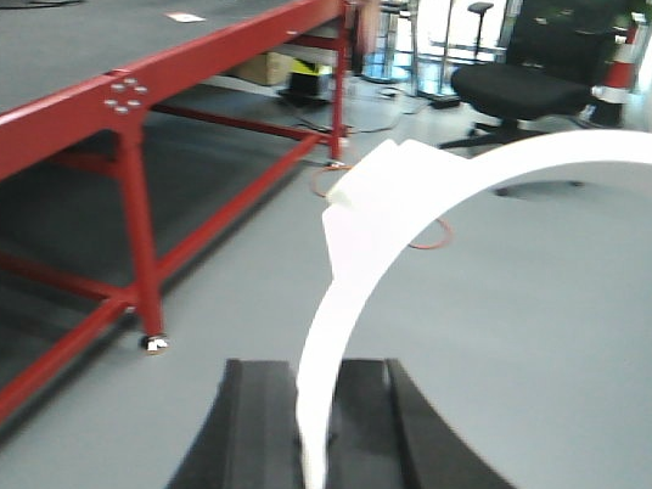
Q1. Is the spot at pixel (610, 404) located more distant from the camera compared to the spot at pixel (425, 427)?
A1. Yes.

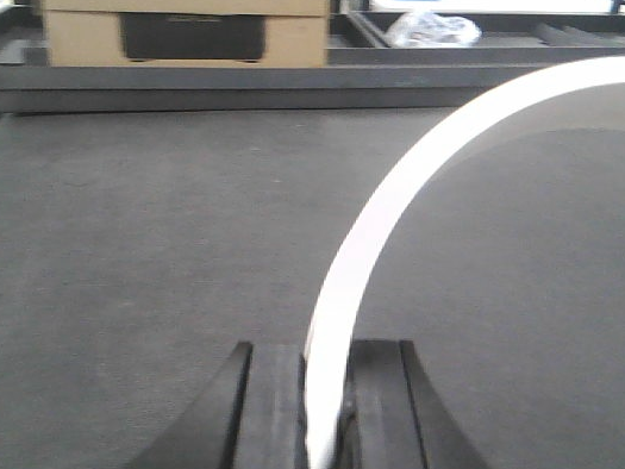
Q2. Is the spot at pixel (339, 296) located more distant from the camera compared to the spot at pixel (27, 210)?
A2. No.

